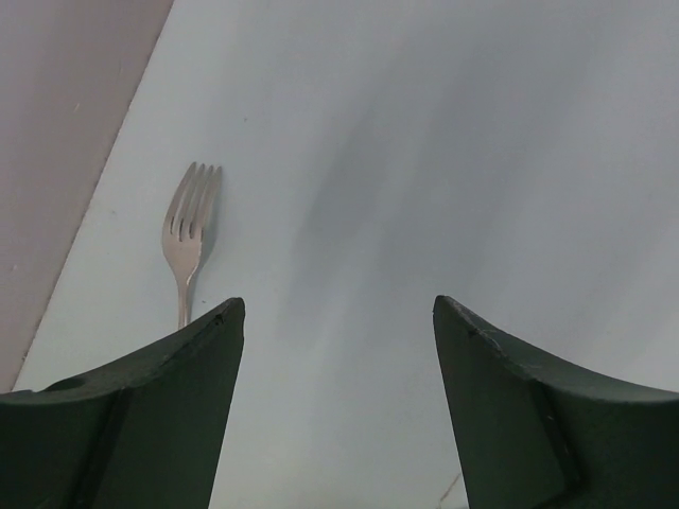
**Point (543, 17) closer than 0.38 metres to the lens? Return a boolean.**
true

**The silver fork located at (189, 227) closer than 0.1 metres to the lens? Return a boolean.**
false

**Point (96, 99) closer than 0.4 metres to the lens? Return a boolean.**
true

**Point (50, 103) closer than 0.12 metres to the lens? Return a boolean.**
false

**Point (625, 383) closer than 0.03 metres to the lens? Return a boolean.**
false

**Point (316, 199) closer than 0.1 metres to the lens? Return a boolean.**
false

